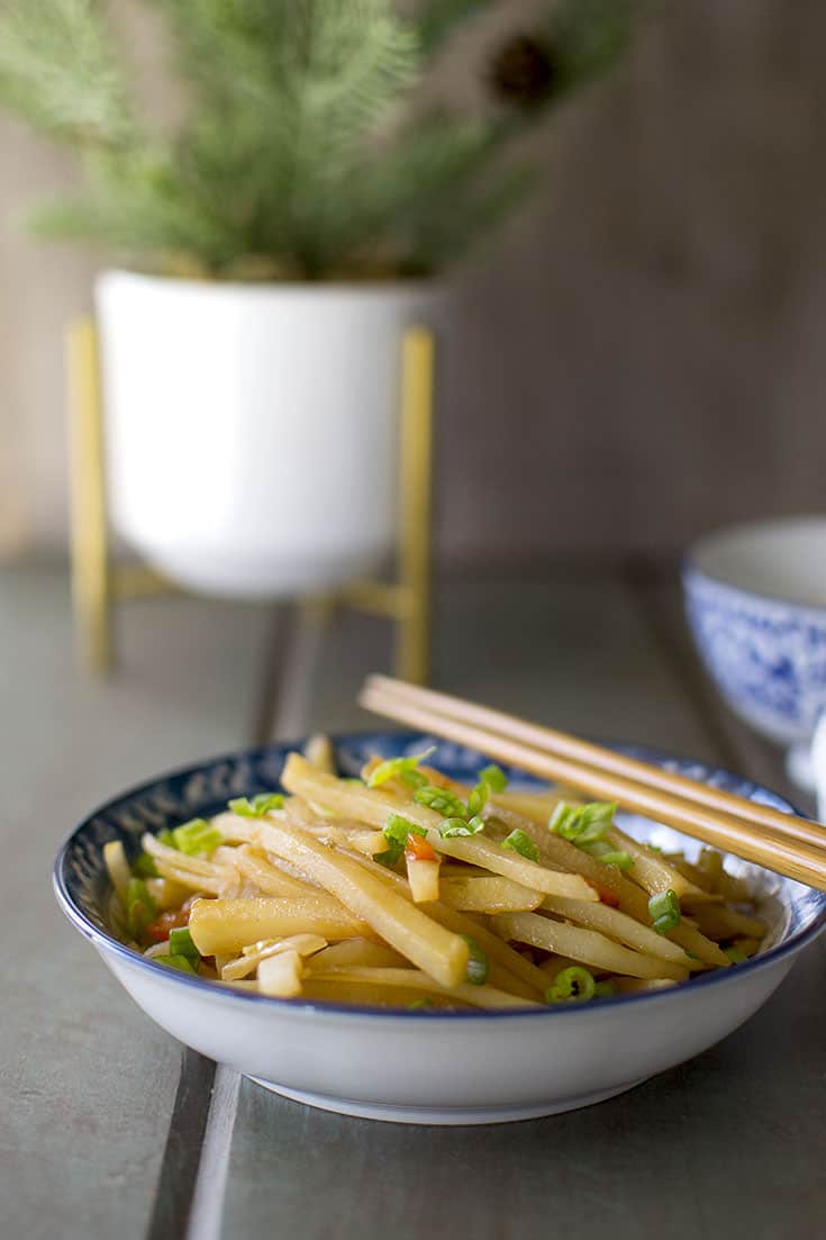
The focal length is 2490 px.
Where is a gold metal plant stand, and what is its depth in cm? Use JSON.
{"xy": [146, 581], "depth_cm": 93.1}
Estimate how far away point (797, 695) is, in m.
0.74
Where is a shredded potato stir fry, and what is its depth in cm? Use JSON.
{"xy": [427, 892], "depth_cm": 57.9}
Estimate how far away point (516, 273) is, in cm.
103.0
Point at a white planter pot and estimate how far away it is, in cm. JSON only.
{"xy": [255, 425], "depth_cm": 84.2}
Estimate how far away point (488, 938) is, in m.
0.58
